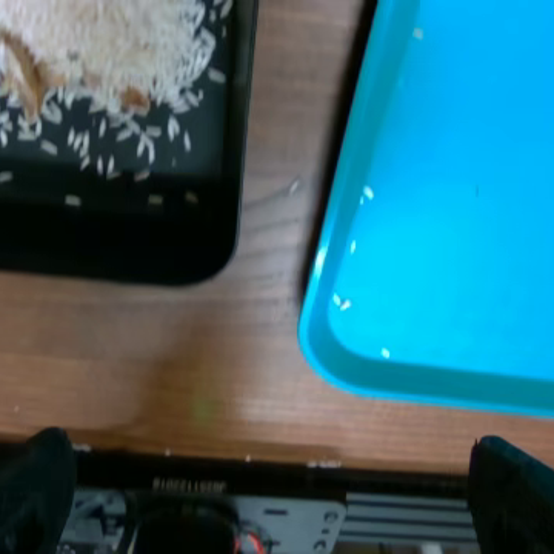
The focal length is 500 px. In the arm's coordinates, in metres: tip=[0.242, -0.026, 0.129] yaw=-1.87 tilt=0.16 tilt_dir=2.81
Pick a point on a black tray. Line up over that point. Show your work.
Black tray: at (6, 228)
Where the gripper would land: (275, 167)
Offset right in the image ~ -0.116 m
Offset up in the image ~ -0.025 m
Image right, in the arm's axes = (cos(yaw), sin(yaw)) = (cos(-1.87), sin(-1.87)) = (-0.295, -0.956)
Image up, in the arm's axes = (-sin(yaw), cos(yaw)) = (0.956, -0.295)
Move = offset right * image right + offset up * image up = -0.116 * (-0.295, -0.956) + (-0.025) * (0.956, -0.295) = (0.010, 0.118) m
Target = tip + move = (0.242, -0.026) + (0.010, 0.118) = (0.252, 0.092) m
Length of the move = sqrt(0.010**2 + 0.118**2) = 0.118 m
Lined up before moving (within 0.02 m)? 0.118 >= 0.02, so no
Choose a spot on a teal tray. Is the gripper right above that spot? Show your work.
Teal tray: at (537, 279)
Where the gripper would land: (275, 167)
Offset right in the image ~ 0.126 m
Offset up in the image ~ -0.053 m
Image right, in the arm's axes = (cos(yaw), sin(yaw)) = (cos(-1.87), sin(-1.87)) = (-0.295, -0.956)
Image up, in the arm's axes = (-sin(yaw), cos(yaw)) = (0.956, -0.295)
Move = offset right * image right + offset up * image up = 0.126 * (-0.295, -0.956) + (-0.053) * (0.956, -0.295) = (-0.088, -0.105) m
Target = tip + move = (0.242, -0.026) + (-0.088, -0.105) = (0.154, -0.131) m
Length of the move = sqrt((-0.088)**2 + (-0.105)**2) = 0.137 m
Lined up (within 0.02 m)? 0.137 >= 0.02, so no
